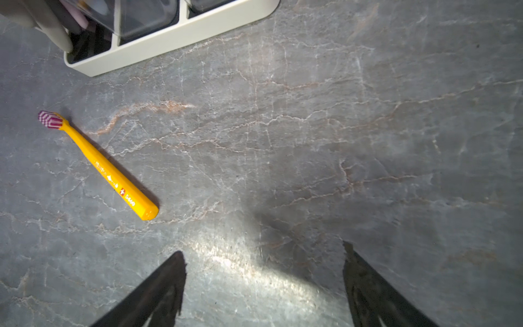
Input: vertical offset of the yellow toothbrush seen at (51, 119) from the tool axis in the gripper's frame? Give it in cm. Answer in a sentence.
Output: For the arm to point straight at the yellow toothbrush seen at (51, 119), its up/down shift in the gripper's own frame is 3.6 centimetres up.
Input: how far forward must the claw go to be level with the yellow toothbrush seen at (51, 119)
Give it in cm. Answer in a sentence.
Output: The approach depth from the fingertips to the yellow toothbrush seen at (51, 119) is about 12.6 centimetres.
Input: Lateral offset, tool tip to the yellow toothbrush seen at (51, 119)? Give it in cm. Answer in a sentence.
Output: Centering the tool tip on the yellow toothbrush seen at (51, 119) calls for a sideways translation of 22.5 centimetres to the left.
